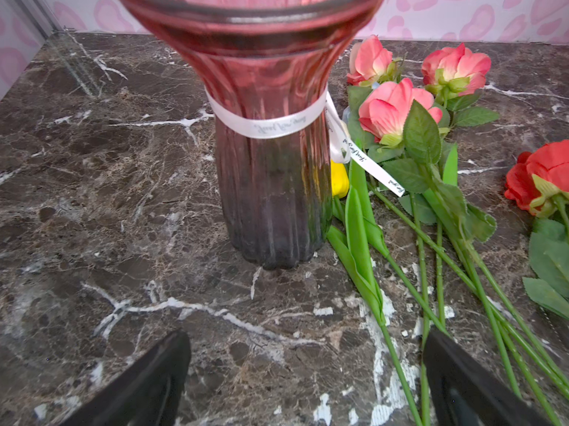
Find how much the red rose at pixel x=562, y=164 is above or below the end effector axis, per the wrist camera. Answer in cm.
up 0.2 centimeters
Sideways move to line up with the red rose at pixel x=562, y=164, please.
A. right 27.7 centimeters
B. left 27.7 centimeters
A
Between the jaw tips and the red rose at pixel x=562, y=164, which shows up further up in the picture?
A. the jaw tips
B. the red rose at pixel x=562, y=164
B
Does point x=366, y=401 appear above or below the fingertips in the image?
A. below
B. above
A
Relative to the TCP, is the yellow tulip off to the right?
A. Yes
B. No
A
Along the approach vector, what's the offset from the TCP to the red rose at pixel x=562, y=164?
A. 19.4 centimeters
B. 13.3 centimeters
A
